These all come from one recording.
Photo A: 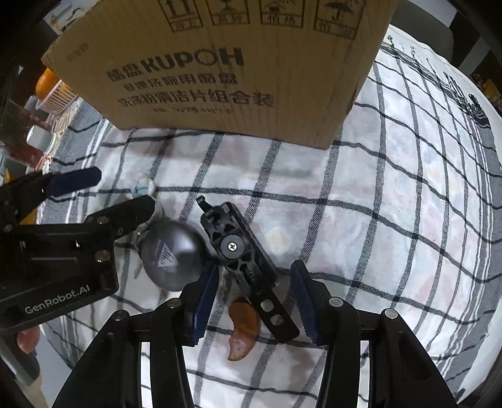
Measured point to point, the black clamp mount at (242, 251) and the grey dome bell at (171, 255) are 50 millimetres apart.
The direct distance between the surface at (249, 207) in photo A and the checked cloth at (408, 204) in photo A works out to 148 millimetres.
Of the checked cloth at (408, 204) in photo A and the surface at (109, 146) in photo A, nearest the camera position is the checked cloth at (408, 204) in photo A.
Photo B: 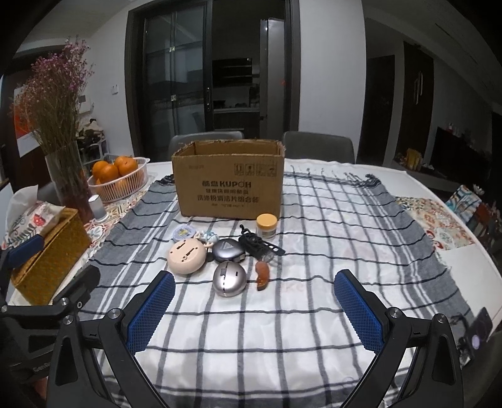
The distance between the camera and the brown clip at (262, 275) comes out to 299 millimetres.
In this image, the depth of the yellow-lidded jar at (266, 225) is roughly 365 millimetres.
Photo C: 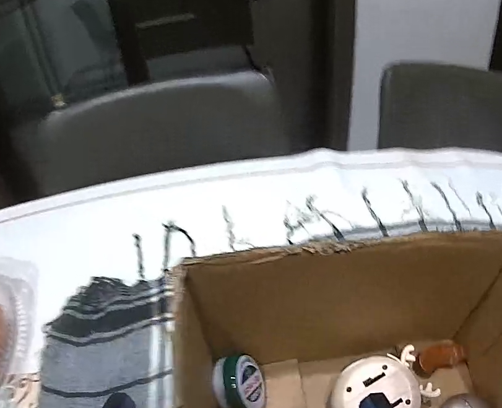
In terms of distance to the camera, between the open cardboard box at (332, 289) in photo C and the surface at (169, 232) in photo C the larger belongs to the surface at (169, 232) in photo C.
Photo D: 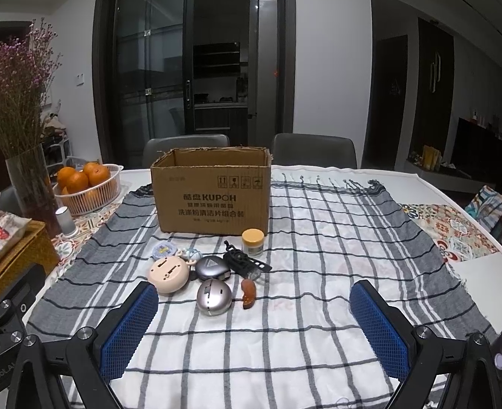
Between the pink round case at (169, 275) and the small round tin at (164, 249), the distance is 91 millimetres.
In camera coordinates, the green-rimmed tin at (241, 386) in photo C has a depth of 241 millimetres.
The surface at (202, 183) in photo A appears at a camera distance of 158 millimetres.
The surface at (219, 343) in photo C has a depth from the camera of 266 millimetres.
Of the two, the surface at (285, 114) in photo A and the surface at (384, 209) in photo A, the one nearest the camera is the surface at (285, 114) in photo A.
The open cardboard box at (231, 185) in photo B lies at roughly 388 millimetres from the camera.
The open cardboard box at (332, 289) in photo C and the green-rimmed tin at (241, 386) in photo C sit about 93 millimetres from each other.
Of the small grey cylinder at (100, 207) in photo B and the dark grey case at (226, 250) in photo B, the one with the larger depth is the small grey cylinder.
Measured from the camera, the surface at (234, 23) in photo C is 1501 millimetres away.
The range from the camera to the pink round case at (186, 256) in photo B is 301 millimetres.
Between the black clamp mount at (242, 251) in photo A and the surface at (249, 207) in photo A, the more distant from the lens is the surface at (249, 207) in photo A.
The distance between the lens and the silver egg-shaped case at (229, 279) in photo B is 275 millimetres.
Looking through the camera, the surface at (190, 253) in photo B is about 306 millimetres away.
